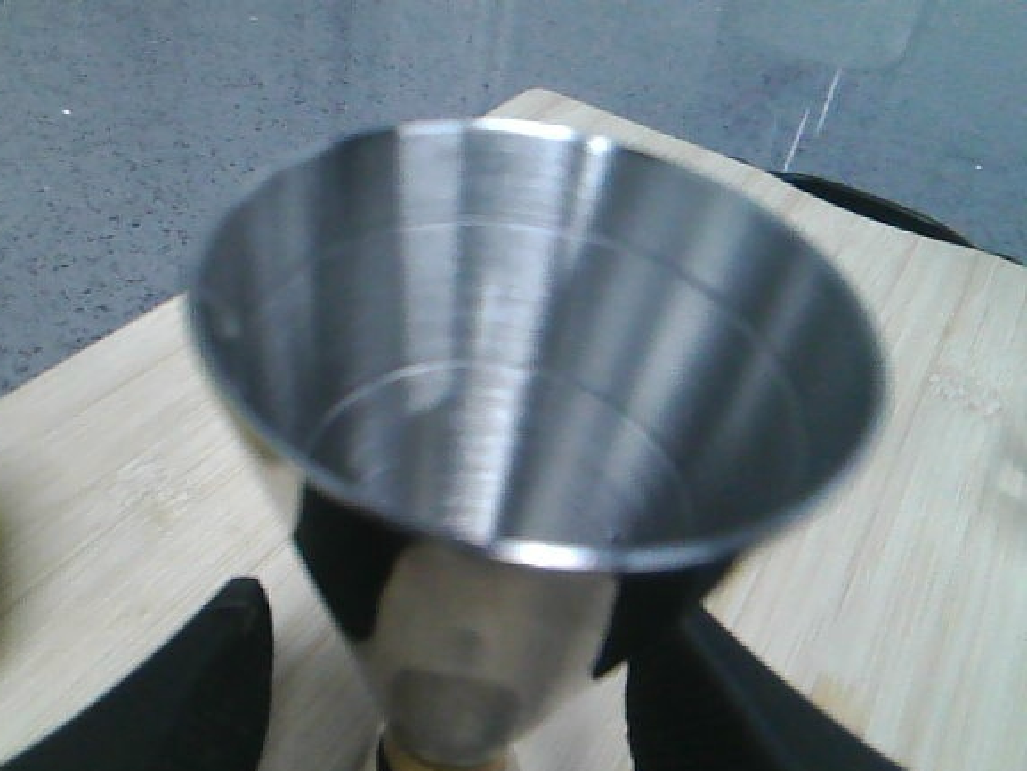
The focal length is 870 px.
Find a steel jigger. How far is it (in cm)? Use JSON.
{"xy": [550, 373], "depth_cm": 9.1}
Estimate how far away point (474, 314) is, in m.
0.088
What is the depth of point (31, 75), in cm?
36.3
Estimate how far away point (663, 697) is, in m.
0.101
